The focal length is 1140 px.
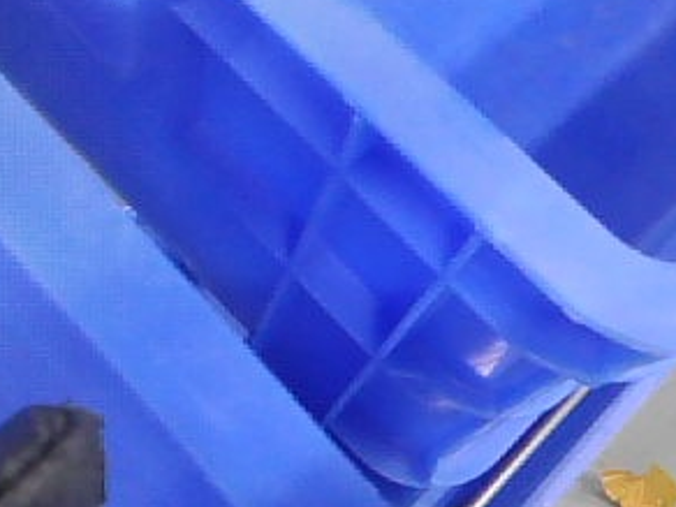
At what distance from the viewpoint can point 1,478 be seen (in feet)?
0.31

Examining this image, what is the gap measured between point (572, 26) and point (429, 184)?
0.869ft

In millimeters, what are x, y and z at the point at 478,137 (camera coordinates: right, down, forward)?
(23, -19, 186)

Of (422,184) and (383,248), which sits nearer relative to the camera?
(422,184)

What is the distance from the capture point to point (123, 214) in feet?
0.57

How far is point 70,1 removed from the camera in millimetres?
220

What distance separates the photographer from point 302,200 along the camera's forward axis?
0.24 m

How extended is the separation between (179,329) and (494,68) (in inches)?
10.54

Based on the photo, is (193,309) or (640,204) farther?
(640,204)

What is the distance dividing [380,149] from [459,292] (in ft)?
0.10

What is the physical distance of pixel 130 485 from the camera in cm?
20.6

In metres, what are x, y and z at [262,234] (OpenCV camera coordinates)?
(-0.017, -0.004, 0.265)

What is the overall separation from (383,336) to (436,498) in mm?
93

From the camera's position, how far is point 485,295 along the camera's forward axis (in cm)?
20.2

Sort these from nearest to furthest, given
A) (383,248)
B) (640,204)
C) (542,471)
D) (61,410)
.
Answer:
(61,410) → (383,248) → (542,471) → (640,204)

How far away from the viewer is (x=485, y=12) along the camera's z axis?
42.2 cm

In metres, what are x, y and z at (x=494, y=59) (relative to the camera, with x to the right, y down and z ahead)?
(0.057, -0.072, 0.415)

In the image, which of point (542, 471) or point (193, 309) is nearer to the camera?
point (193, 309)

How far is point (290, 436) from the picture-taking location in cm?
16.7

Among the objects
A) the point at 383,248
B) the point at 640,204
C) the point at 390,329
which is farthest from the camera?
the point at 640,204

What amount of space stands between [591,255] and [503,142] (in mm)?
24

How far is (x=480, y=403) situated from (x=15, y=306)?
111 mm

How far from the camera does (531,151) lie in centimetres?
40.2
